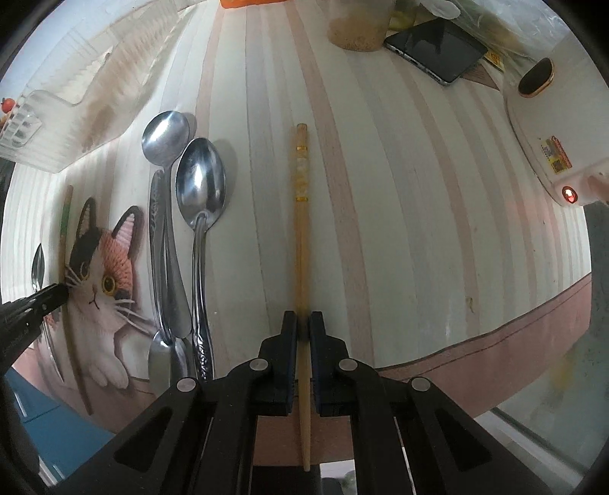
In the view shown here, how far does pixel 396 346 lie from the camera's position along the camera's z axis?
12.5cm

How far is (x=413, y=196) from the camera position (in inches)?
5.14

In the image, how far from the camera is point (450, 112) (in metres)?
0.134

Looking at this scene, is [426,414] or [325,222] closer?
[426,414]

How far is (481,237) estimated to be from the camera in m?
0.128

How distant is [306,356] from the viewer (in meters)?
0.124

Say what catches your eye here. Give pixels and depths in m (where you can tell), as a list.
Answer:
- cream-banded chopstick [301,235]: 0.128 m
- jar [361,26]
- dark phone [437,50]
- long-handled spoon [165,182]: 0.135 m
- oval spoon [199,214]: 0.130 m

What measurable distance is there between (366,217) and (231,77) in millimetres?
153

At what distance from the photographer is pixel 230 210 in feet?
0.434

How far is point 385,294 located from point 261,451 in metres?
0.138

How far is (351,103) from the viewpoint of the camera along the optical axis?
13.5 cm

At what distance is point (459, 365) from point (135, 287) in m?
0.227

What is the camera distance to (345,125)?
134 mm

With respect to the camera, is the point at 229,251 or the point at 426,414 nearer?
the point at 426,414

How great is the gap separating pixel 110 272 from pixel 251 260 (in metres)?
0.115

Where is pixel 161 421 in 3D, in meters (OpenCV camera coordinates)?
(-0.039, 0.045, 0.045)

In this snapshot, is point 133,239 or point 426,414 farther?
point 133,239

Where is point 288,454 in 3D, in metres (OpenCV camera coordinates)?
(-0.011, 0.135, 0.122)
